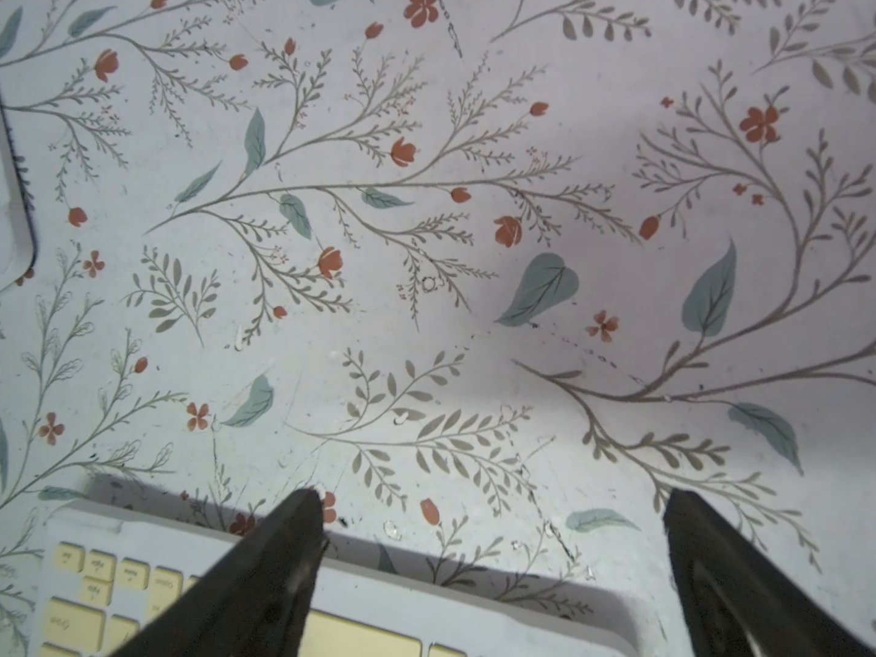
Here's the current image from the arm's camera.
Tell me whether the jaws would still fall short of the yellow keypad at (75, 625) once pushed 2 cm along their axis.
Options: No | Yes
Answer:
Yes
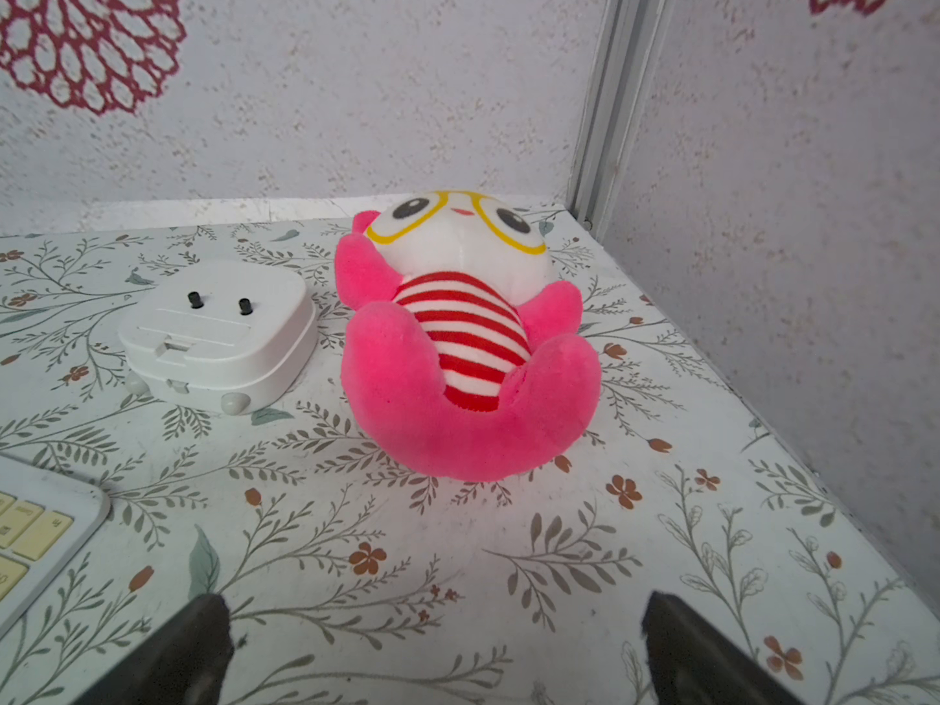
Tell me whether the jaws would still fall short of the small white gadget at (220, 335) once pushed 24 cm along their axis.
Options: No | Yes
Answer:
No
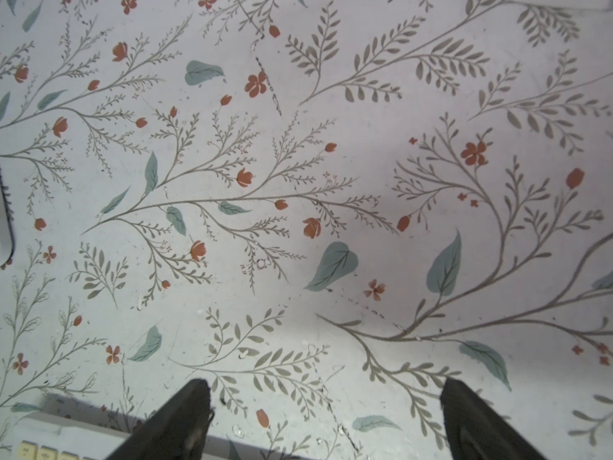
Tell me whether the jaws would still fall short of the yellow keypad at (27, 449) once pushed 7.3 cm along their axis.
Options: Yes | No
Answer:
No
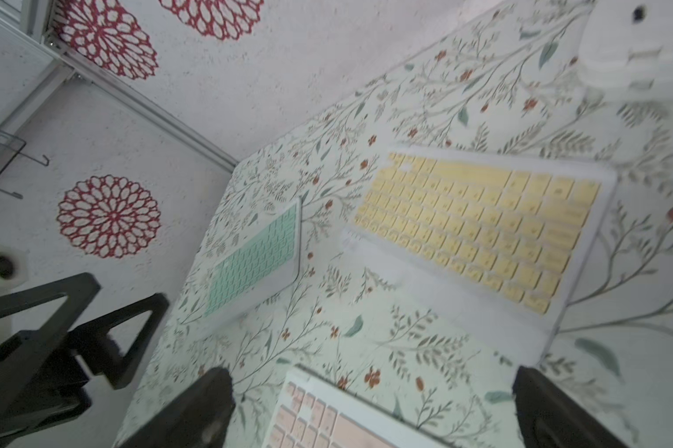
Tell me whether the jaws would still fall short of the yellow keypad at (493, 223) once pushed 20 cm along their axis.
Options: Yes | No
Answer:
No
